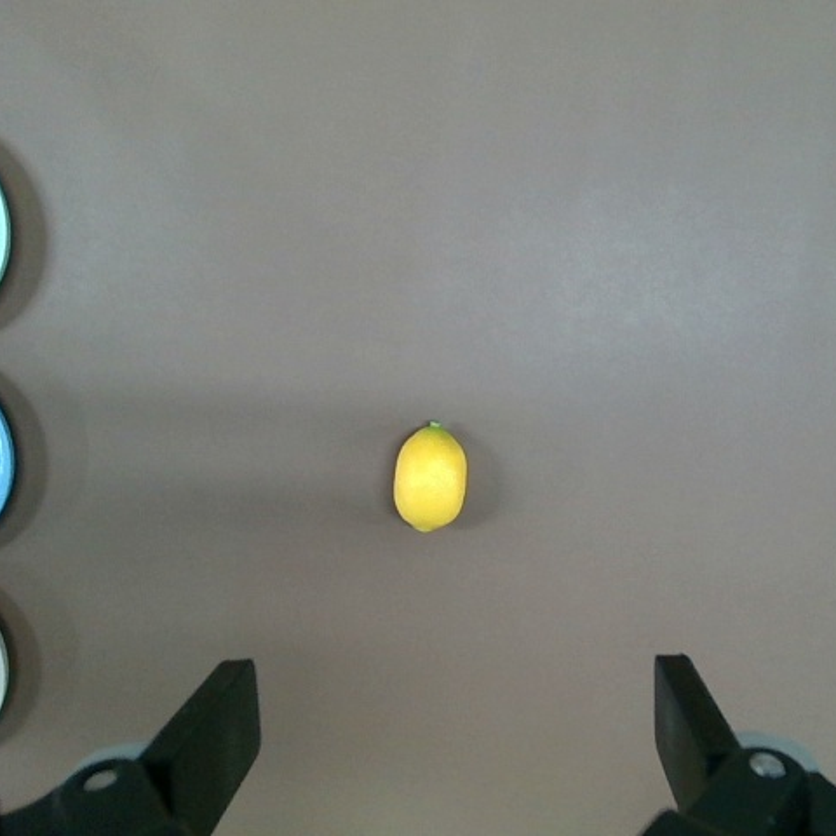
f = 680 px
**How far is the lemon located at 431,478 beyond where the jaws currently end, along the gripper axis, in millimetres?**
378 millimetres.

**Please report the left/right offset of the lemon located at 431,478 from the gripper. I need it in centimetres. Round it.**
Left: 4 centimetres.

